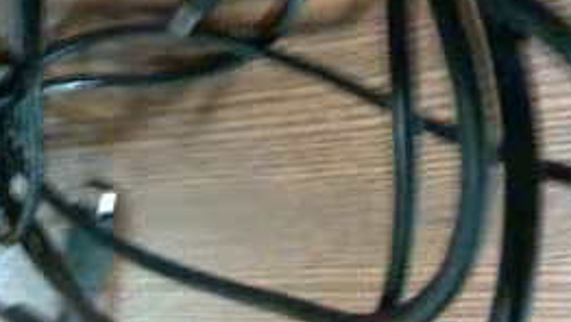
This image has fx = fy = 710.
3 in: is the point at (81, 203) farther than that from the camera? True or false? true
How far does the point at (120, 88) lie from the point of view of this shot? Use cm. 17.2
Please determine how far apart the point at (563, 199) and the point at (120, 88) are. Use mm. 103
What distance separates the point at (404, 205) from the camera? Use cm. 16.9
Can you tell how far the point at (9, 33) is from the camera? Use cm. 17.1
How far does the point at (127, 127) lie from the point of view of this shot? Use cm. 17.7
